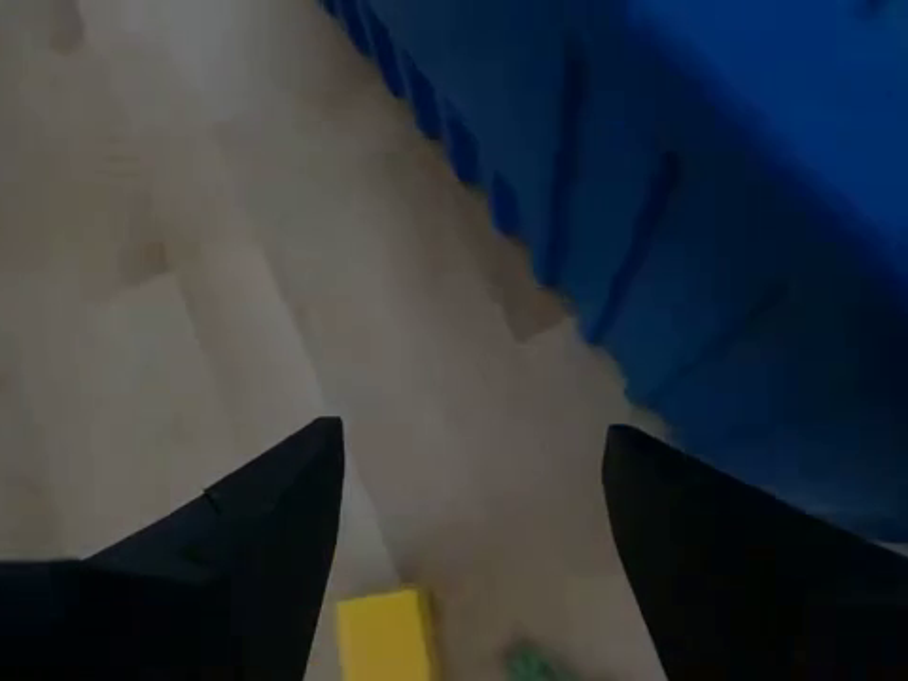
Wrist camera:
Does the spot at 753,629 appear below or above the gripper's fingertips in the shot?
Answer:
below
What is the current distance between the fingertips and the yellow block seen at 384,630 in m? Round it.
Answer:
0.13
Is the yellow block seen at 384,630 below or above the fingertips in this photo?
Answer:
below
